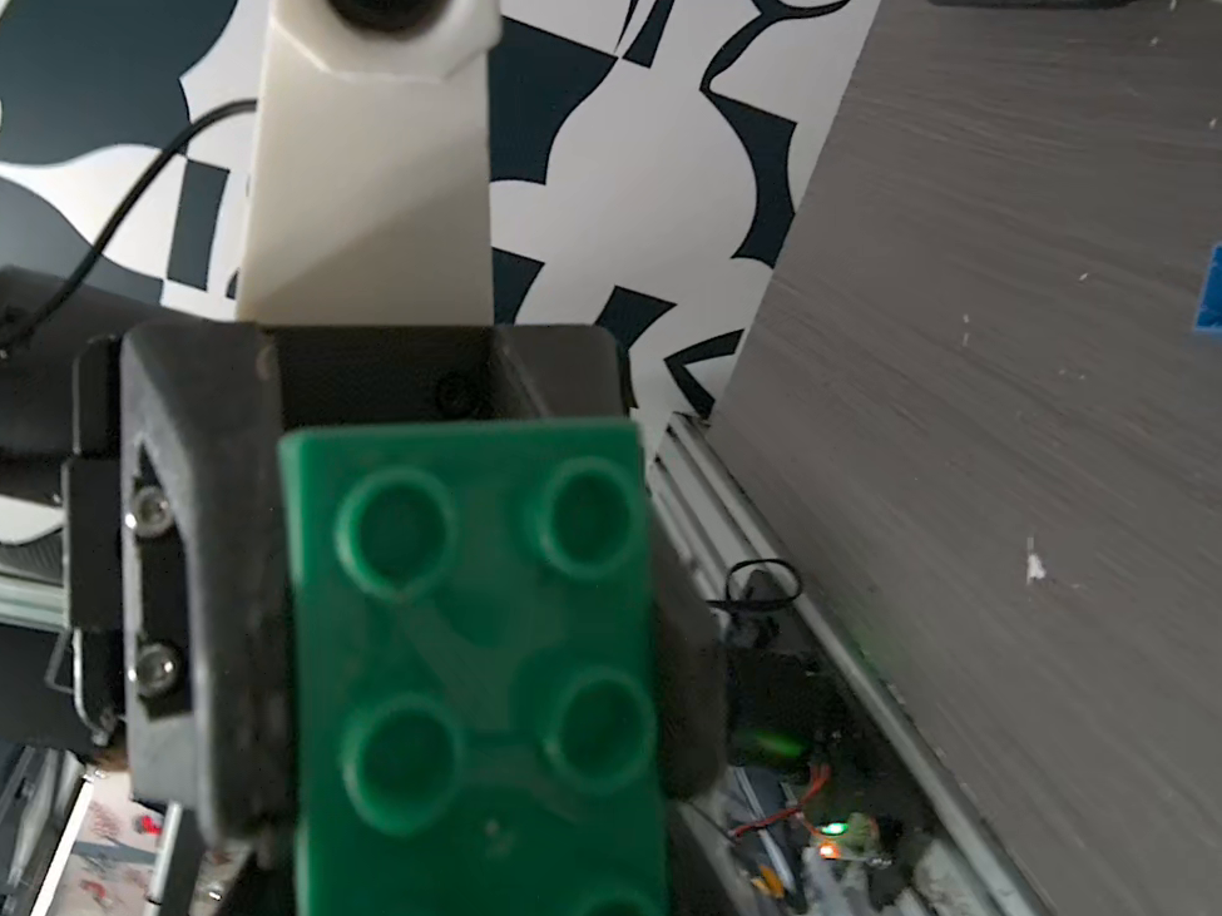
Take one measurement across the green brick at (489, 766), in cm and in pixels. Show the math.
True size: about 2.8 cm
Opposite edges: (299, 772), (655, 761)
Size in pixels = sqrt((655 - 299)^2 + (772 - 761)^2) = 356 px
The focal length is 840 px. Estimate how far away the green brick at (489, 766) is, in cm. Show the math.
Distance from the camera = focal length * true size / size in pixels = 840 * 2.8 / 356 = 6.6 cm
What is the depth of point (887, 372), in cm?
51.3
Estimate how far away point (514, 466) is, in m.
0.07
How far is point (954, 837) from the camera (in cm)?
39.3
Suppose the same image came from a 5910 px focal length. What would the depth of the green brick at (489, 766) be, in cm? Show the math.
Distance from the camera = focal length * true size / size in pixels = 5910 * 2.8 / 356 = 46.5 cm
